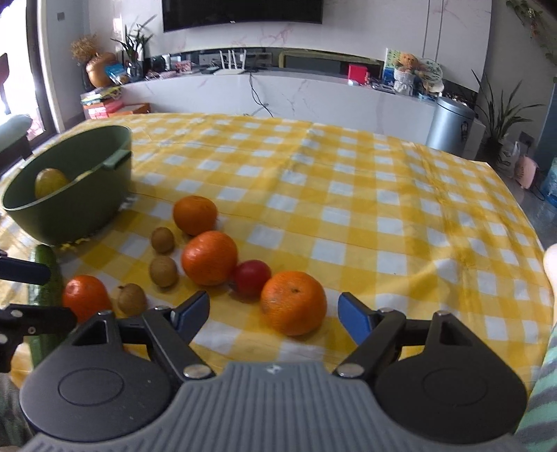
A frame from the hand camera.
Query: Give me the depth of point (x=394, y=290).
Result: I'd estimate 20.0 centimetres.
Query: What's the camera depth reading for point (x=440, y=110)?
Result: Point (x=440, y=110) sits about 111.2 centimetres away.
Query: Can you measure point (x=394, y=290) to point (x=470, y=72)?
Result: Estimated: 195.7 centimetres.
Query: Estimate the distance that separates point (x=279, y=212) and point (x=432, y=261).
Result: Just about 17.1 centimetres.
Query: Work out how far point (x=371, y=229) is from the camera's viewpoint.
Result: About 26.5 centimetres.
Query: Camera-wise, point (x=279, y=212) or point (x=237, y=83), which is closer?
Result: The nearer one is point (x=279, y=212).
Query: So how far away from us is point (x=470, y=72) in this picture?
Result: 115.5 centimetres from the camera.
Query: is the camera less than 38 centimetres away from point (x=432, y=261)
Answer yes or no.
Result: yes
